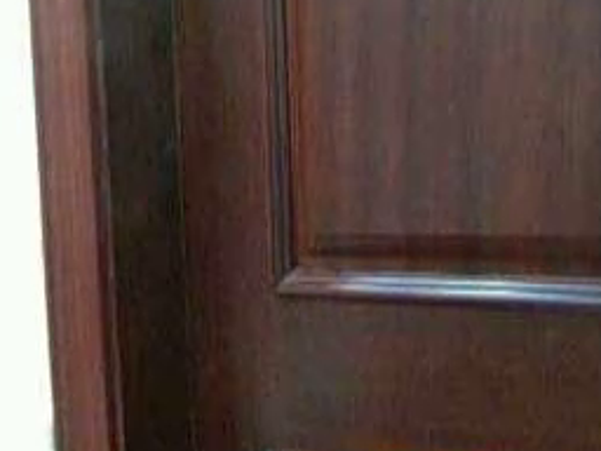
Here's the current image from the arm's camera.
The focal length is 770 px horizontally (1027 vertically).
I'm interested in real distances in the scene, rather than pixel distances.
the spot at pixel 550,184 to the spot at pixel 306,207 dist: 24.4cm
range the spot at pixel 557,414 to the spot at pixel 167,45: 47.5cm
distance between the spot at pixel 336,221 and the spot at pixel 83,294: 24.6cm
